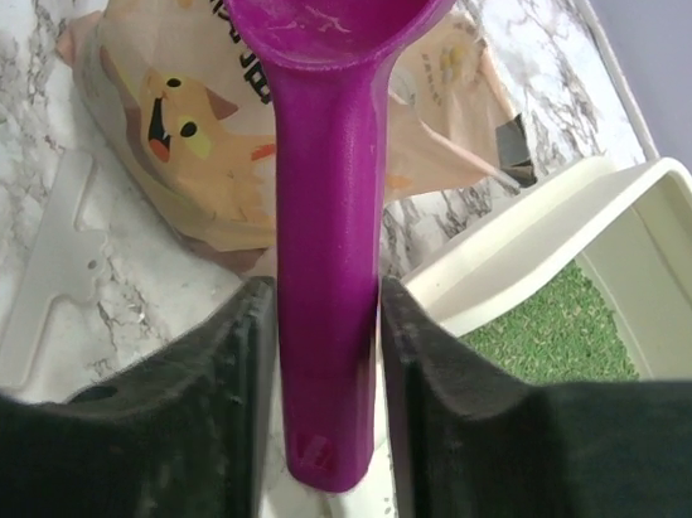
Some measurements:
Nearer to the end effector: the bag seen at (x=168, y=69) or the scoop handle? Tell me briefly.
Should be the scoop handle.
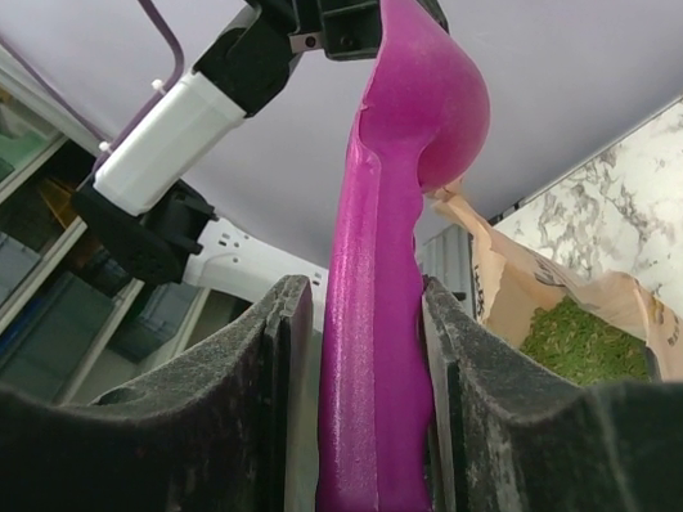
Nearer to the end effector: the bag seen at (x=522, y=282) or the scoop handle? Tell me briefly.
Should be the scoop handle.
